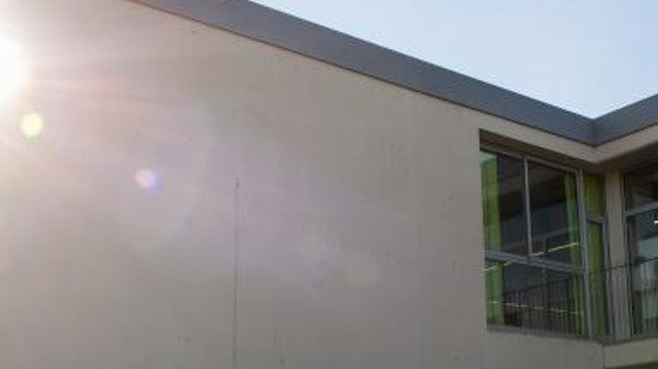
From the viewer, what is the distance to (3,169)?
28.3ft

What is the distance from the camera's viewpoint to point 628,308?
42.6 ft

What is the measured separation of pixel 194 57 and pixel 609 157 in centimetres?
587

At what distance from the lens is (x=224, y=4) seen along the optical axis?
10.2 m

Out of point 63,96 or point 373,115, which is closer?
point 63,96

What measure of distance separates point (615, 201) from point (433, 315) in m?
3.90

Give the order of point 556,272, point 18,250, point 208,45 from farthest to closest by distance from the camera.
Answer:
point 556,272 → point 208,45 → point 18,250

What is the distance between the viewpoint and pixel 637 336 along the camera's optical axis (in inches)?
483

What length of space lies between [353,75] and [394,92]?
1.86ft

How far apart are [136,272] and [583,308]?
6.24m

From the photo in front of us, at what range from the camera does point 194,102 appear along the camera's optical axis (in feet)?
32.1

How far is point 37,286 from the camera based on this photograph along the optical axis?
8542mm

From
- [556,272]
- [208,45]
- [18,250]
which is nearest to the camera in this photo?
[18,250]

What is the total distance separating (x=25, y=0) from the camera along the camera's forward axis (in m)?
9.04

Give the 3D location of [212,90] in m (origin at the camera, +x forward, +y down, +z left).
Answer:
(9.94, -0.86, 1.07)

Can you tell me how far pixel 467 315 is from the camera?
1128 cm

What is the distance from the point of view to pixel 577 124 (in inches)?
521

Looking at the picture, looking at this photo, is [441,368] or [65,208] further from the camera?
[441,368]

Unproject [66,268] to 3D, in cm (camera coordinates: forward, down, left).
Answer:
(871, 68, 211)

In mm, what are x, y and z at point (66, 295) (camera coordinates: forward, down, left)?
(8667, 902, 2099)

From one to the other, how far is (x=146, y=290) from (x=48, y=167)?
4.21 ft

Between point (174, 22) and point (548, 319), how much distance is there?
224 inches

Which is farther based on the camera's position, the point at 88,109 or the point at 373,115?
the point at 373,115
